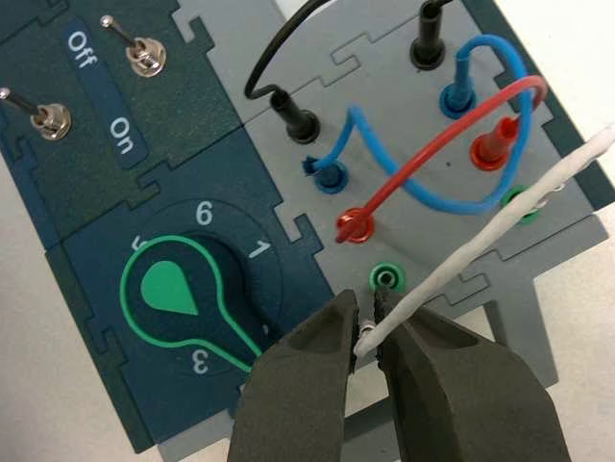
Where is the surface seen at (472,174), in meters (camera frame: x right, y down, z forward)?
(0.063, -0.022, 0.152)

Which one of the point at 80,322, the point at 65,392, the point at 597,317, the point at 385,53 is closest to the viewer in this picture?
the point at 385,53

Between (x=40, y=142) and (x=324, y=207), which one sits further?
(x=40, y=142)

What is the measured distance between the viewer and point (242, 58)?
0.582 feet

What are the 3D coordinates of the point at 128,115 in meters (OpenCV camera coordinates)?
(-0.079, -0.052, 0.189)

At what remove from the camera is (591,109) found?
219mm

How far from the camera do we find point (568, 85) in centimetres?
22.2

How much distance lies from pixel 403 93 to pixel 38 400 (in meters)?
0.320

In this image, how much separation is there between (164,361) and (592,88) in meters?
0.264

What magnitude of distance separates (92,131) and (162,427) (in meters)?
0.135

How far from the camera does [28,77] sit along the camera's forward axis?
202 millimetres

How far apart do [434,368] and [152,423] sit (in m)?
0.147

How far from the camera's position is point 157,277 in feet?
0.517

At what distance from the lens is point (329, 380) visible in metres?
0.075

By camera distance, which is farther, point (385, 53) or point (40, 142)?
point (40, 142)

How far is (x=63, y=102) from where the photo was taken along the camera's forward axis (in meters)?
0.197

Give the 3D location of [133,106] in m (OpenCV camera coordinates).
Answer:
(-0.077, -0.056, 0.188)

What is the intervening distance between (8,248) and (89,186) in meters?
0.173

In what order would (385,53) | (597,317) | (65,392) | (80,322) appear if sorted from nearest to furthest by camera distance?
(385,53), (80,322), (597,317), (65,392)

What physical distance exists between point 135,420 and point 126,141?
0.122m

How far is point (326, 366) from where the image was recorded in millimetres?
81

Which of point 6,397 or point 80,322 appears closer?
point 80,322

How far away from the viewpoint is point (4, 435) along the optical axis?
1.011 feet
